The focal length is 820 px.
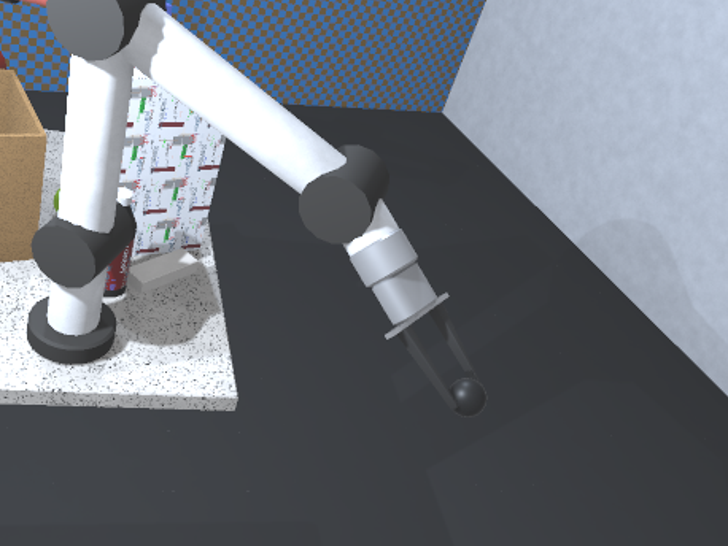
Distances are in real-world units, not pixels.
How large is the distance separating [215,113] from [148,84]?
0.909 ft

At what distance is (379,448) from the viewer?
242.3cm

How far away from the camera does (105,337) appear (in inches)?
43.58

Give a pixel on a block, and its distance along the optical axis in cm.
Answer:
(161, 270), 127.4 cm

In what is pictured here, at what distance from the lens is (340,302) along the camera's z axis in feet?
9.600

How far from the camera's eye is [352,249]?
0.991m

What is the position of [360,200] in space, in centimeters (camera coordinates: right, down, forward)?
(-0.5, -8.4, 95.2)

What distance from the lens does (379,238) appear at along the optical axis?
3.200 feet

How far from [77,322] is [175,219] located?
0.292 metres

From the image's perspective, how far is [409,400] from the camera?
2.627 m

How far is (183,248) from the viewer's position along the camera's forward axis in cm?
136.5

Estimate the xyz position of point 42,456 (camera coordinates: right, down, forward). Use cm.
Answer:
(-81.3, 46.4, 203.9)

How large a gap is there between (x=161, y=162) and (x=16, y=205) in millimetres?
218

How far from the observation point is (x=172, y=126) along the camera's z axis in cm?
119.6
